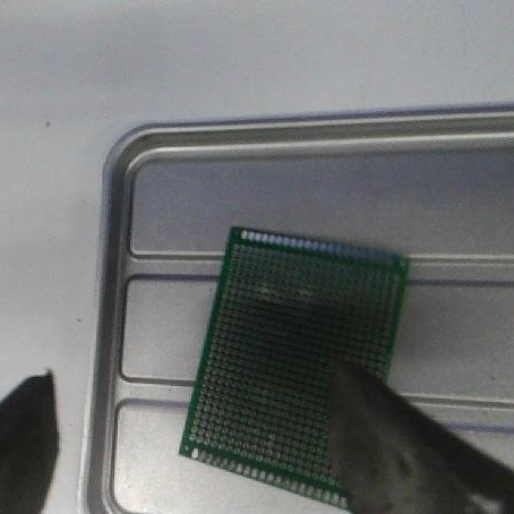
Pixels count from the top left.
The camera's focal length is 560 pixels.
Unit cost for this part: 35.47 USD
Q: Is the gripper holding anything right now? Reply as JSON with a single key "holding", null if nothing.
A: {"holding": null}
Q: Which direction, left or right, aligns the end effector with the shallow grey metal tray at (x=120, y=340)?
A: Left.
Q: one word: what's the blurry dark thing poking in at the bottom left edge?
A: gripper
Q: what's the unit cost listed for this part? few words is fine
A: 35.47 USD
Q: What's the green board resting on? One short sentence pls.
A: The green board is resting on a grey metal tray.
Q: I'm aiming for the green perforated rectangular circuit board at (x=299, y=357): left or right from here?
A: Right.
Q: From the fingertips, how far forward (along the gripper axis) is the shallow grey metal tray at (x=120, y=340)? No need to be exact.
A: 8 cm.
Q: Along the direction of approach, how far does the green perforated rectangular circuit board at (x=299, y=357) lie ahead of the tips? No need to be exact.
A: 7 cm.
